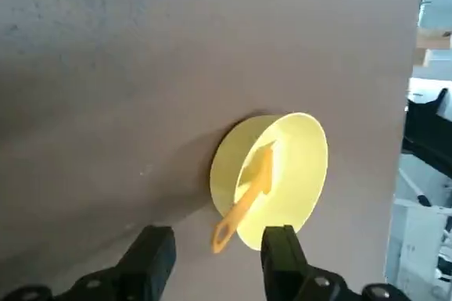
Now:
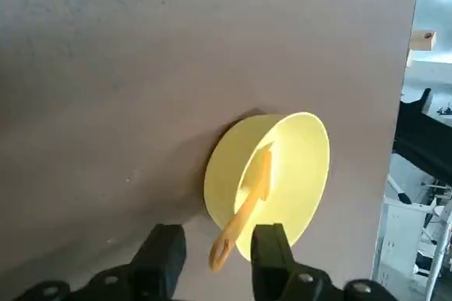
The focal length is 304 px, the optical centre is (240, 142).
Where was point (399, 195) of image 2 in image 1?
[419, 198]
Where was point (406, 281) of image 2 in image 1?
[427, 287]
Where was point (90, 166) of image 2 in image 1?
[108, 161]
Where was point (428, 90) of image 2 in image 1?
[445, 90]
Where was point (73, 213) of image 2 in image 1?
[94, 202]
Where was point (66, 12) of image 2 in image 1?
[88, 30]
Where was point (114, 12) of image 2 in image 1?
[128, 28]
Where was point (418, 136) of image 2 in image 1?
[433, 136]
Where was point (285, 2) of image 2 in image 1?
[283, 12]
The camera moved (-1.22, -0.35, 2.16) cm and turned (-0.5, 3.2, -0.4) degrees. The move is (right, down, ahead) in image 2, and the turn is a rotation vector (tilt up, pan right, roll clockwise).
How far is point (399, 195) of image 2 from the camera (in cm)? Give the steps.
Match in image 1: (419, 198)
Lens distortion: small
With the camera's turn undone = (419, 198) rotated by (0.5, -3.2, 0.4) degrees = (396, 195)
Parallax in x = 396 - 399 = -3 px, too small to triangulate
Depth by eye ~ 222.3 cm
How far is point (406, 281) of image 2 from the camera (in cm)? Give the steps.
Match in image 1: (427, 287)
Lens distortion: small
With the camera's turn undone = (427, 287) rotated by (0.5, -3.2, 0.4) degrees = (403, 280)
Parallax in x = 403 - 406 = -3 px, too small to triangulate
Depth by eye ~ 236.1 cm
